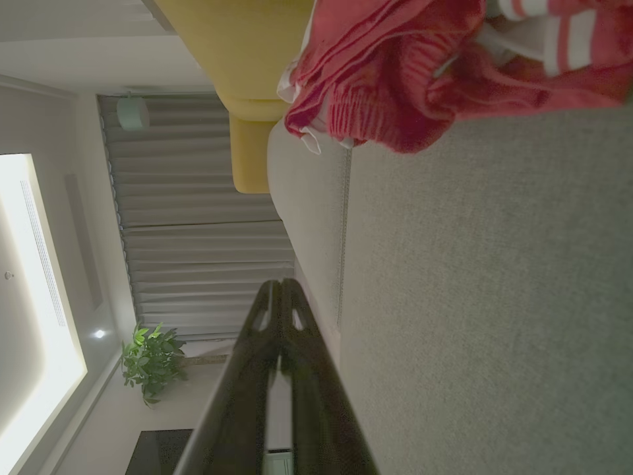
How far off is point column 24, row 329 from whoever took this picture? I'd estimate 2.37 meters.
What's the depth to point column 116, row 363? That's 3.60 meters.
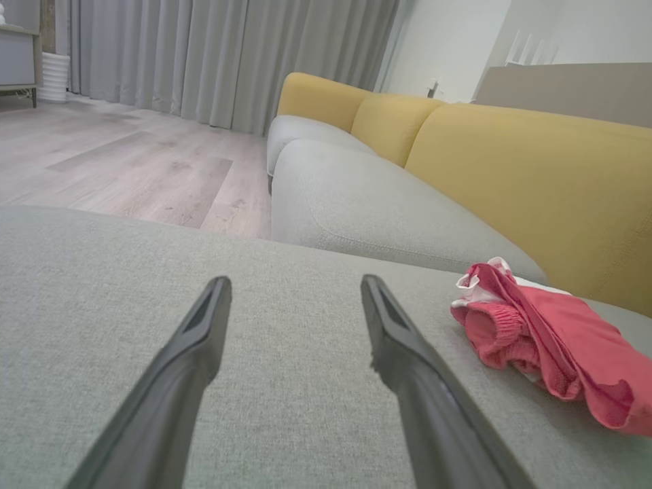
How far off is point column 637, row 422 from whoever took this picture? I'd estimate 0.21 meters.
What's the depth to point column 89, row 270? That's 0.26 meters.
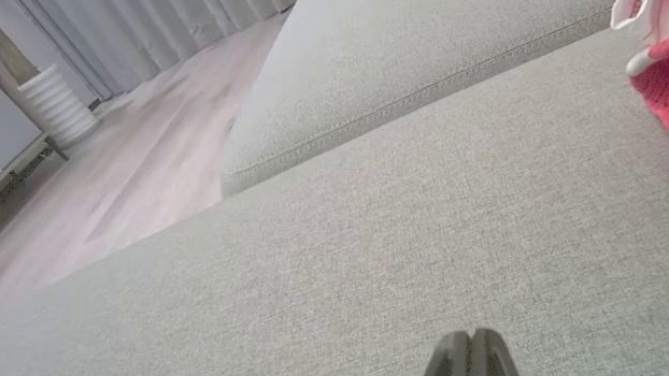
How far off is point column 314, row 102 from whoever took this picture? I'd estimate 0.65 meters.
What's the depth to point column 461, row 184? That's 0.29 meters.
